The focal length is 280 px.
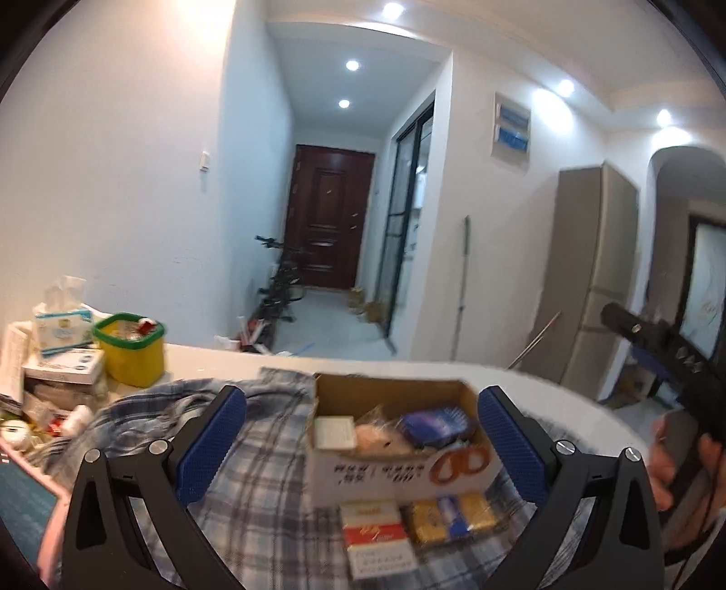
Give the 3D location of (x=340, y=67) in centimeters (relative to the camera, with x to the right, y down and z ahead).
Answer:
(-19.0, -204.2, 172.5)

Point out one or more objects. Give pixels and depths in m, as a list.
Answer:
- plaid shirt [268,459]: 0.287 m
- white bench [218,358]: 0.494 m

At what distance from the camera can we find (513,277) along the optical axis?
5.479ft

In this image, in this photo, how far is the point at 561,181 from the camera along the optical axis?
1.47 meters

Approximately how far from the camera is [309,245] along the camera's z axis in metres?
4.03

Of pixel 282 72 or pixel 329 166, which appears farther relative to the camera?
pixel 329 166

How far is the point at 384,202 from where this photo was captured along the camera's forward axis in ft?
10.57

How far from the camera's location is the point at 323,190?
3.83 metres

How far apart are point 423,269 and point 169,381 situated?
4.959 ft

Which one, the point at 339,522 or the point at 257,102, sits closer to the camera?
the point at 339,522

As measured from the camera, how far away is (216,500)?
8.01 inches

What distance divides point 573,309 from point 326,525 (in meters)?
1.83

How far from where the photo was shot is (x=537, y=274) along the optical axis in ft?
5.55

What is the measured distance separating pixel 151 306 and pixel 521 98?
244.7cm

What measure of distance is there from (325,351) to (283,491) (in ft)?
6.71

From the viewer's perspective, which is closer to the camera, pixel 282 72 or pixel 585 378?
pixel 585 378

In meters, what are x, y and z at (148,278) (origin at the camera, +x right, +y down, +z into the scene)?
(-0.770, -0.101, 0.781)

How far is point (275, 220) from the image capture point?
3.22 metres
